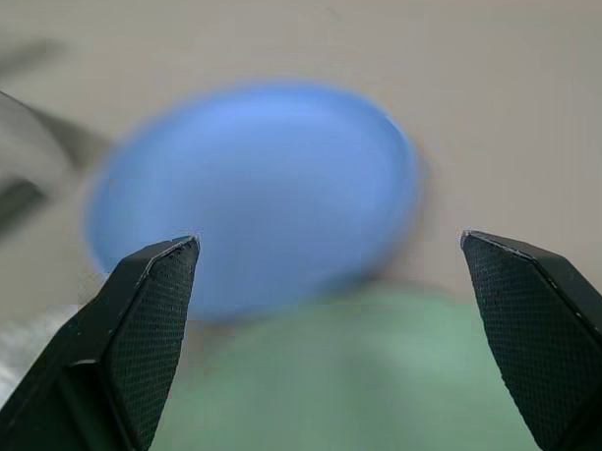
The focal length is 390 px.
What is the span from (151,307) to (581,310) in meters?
0.073

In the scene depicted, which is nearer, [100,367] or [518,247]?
[100,367]

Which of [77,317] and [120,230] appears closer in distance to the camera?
[77,317]

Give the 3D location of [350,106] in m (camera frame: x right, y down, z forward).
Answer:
(0.035, -0.085, 0.278)

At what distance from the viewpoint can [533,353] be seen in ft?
0.245

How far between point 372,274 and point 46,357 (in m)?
0.160

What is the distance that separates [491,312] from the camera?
0.091 meters

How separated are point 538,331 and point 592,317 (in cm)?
1.1

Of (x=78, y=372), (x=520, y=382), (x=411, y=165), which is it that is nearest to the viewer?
(x=78, y=372)

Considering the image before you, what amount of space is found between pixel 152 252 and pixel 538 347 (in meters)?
0.077

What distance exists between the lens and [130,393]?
0.209ft

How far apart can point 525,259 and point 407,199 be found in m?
0.141

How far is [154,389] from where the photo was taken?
73 millimetres

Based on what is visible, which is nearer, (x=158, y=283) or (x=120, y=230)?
(x=158, y=283)

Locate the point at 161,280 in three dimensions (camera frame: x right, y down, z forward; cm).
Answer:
(-2.7, 1.1, 7.7)

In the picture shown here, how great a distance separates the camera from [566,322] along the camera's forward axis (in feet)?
0.217

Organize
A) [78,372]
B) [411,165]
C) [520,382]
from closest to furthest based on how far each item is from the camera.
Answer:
1. [78,372]
2. [520,382]
3. [411,165]

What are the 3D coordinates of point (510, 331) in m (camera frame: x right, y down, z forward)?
(0.044, 0.022, 0.083)

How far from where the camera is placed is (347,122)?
27.7cm

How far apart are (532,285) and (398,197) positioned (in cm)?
15.0

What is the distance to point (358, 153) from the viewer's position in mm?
261

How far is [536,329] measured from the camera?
74 millimetres

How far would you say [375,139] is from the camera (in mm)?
260
